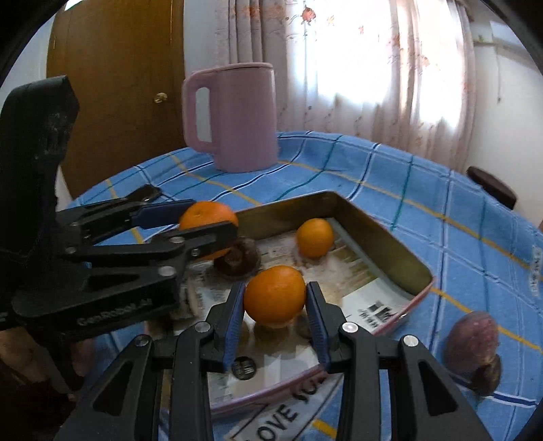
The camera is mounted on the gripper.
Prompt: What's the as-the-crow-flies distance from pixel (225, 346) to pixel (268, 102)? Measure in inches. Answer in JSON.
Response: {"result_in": 15.1}

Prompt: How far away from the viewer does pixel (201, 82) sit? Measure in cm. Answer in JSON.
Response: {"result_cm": 27.5}

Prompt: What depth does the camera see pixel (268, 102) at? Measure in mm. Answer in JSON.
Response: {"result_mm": 328}

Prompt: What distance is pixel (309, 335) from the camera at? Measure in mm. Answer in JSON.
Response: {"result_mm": 133}

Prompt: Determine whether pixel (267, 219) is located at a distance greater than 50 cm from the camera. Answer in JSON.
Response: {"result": false}

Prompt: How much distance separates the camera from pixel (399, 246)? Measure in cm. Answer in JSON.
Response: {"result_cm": 15.1}

